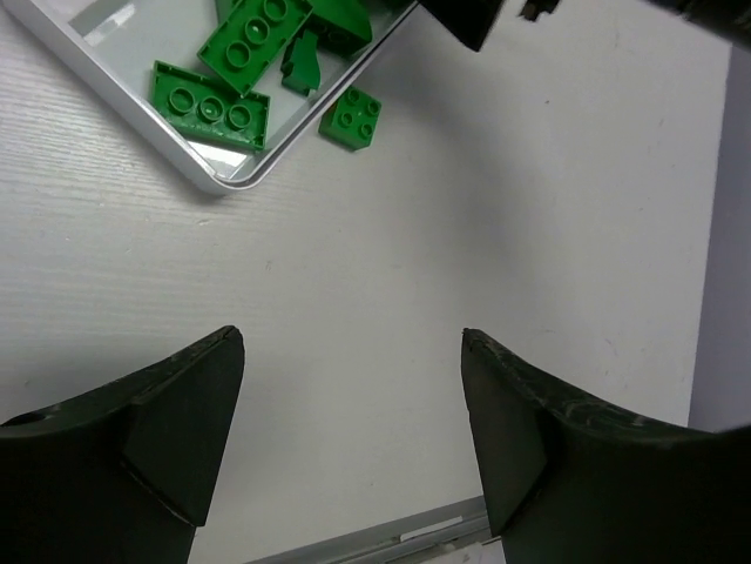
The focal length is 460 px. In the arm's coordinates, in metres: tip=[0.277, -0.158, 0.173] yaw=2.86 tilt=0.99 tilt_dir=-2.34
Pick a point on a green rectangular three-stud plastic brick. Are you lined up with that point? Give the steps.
Green rectangular three-stud plastic brick: pixel (200, 106)
Where the gripper would land if lowered vertically: (208, 301)
Gap right in the picture ≈ -0.009 m
Gap up in the picture ≈ 0.110 m
Picture right, in the arm's axes = (cos(yaw), sin(yaw)) = (cos(2.86), sin(2.86)) = (-0.961, 0.278)
Picture up, in the arm's axes = (-sin(yaw), cos(yaw)) = (-0.278, -0.961)
Move = gap right × picture right + gap up × picture up = -0.009 × (-0.961, 0.278) + 0.110 × (-0.278, -0.961) = (-0.022, -0.108) m
Goal = tip + move = (0.277, -0.158) + (-0.022, -0.108) = (0.255, -0.266) m
Distance to move = √((-0.022)² + (-0.108)²) = 0.110 m
Lined up (within 0.02 m)? 0.110 ≥ 0.02, so no
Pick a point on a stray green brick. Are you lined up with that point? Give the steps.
Stray green brick: pixel (350, 120)
Where the gripper would land if lowered vertically: (208, 301)
Gap right in the picture ≈ 0.085 m
Gap up in the picture ≈ 0.116 m
Picture right, in the arm's axes = (cos(yaw), sin(yaw)) = (cos(2.86), sin(2.86)) = (-0.961, 0.278)
Picture up, in the arm's axes = (-sin(yaw), cos(yaw)) = (-0.278, -0.961)
Move = gap right × picture right + gap up × picture up = 0.085 × (-0.961, 0.278) + 0.116 × (-0.278, -0.961) = (-0.114, -0.088) m
Goal = tip + move = (0.277, -0.158) + (-0.114, -0.088) = (0.163, -0.246) m
Distance to move = √((-0.114)² + (-0.088)²) = 0.144 m
Lined up (within 0.02 m)? 0.144 ≥ 0.02, so no
